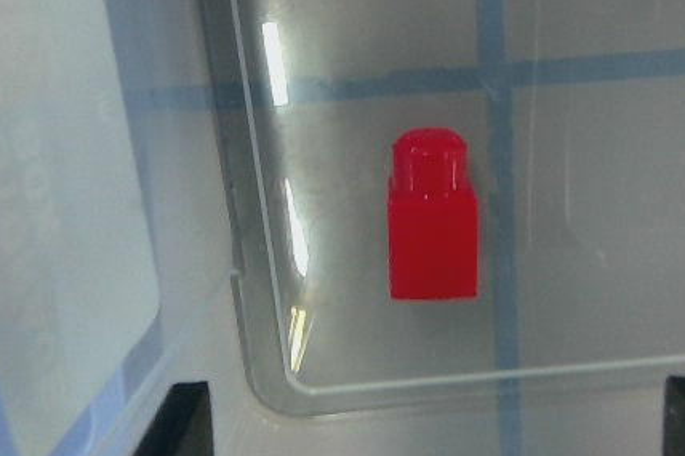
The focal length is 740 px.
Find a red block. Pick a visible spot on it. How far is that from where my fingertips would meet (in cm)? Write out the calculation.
Where the fingertips would meet: at (433, 395), depth: about 16.0 cm
Red block: at (432, 205), depth: about 25.2 cm
Ahead = object depth - fingertip depth = 25.2 - 16.0 = 9.2 cm
Right of the fingertips: about 0.7 cm
Down from the fingertips: about -3.2 cm
Straight-line distance = sqrt(ahead^2 + right^2 + down^2) = sqrt(9.2^2 + 0.7^2 + (-3.2)^2) = 9.8 cm
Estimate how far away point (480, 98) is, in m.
0.280
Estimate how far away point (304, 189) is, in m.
0.288
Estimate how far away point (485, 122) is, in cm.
28.2
